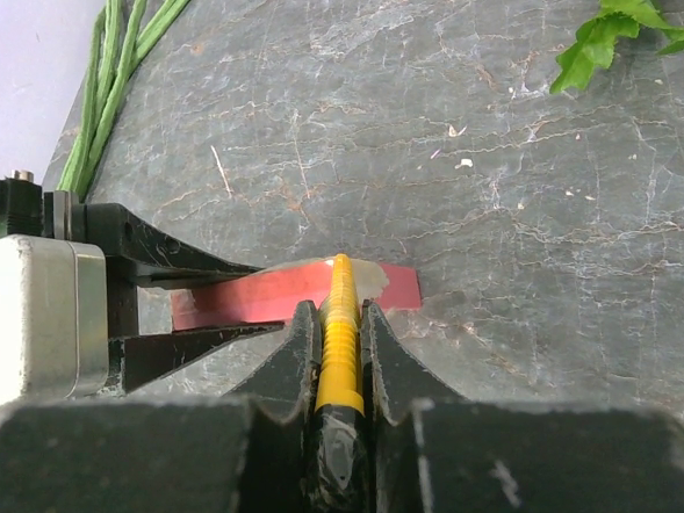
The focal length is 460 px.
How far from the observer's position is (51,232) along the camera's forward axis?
0.533ft

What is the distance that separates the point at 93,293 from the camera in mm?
125

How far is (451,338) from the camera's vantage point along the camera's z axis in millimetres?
260

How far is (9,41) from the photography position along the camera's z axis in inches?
24.59

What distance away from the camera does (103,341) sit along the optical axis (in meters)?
0.13

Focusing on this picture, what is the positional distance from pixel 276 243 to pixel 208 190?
0.358 ft

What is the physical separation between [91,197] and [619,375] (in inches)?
21.92

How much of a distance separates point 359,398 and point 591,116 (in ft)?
0.76

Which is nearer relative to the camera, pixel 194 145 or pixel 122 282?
pixel 122 282

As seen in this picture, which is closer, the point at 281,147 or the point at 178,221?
the point at 281,147

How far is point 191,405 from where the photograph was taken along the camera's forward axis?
0.114 feet

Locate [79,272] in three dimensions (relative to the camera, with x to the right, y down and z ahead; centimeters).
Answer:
(-7.0, 0.4, 12.2)

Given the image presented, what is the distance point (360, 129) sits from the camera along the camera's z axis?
33.5 centimetres

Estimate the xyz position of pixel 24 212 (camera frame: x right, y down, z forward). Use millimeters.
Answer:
(-84, -11, 120)

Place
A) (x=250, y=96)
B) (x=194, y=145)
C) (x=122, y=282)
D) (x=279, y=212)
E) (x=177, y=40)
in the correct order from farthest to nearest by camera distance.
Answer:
(x=177, y=40) > (x=194, y=145) > (x=250, y=96) > (x=279, y=212) > (x=122, y=282)

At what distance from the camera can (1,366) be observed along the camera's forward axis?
0.348 feet

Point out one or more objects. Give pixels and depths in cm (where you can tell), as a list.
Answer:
- yellow-and-black utility knife (339, 327): 12.1 cm
- box (294, 295)

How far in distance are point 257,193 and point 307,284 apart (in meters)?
0.18
